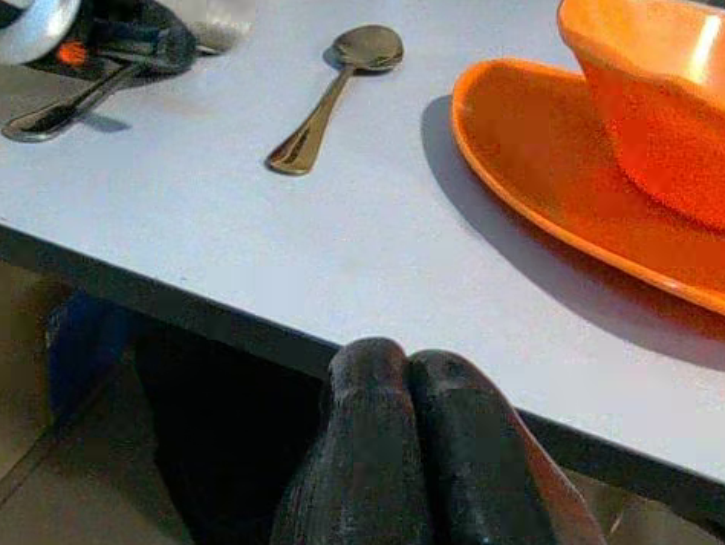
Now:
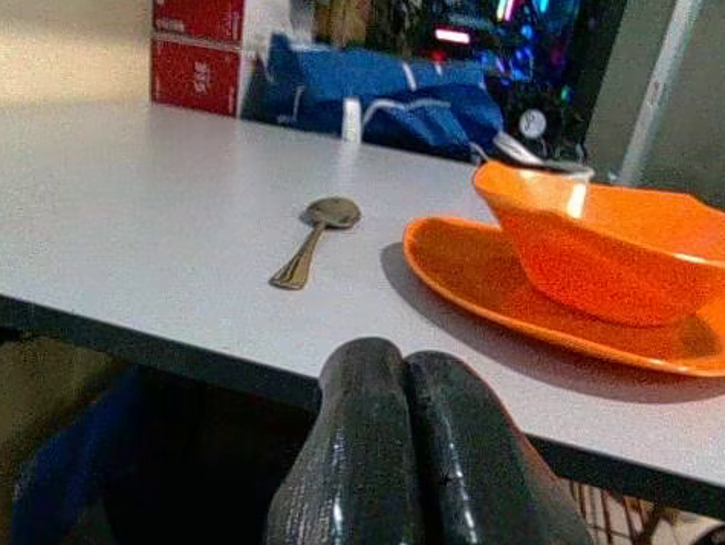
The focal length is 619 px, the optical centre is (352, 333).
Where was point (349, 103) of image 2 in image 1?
out of view
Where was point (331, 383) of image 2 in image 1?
on the gripper
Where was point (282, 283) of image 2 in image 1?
[281, 166]
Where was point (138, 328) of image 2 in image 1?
[73, 241]
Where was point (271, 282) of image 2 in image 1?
[268, 164]
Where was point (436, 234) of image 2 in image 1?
[498, 90]
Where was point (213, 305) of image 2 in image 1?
[183, 200]
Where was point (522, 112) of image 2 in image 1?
out of view
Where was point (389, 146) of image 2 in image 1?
out of view
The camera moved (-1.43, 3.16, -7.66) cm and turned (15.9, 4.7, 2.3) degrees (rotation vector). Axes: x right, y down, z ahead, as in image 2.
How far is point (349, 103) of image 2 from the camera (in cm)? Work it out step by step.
Match in image 1: out of view, so can't triangulate
Estimated depth ≈ 88.8 cm
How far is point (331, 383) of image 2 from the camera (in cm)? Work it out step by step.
Match in image 1: it moves with the camera, so can't triangulate
Estimated depth ≈ 8.0 cm
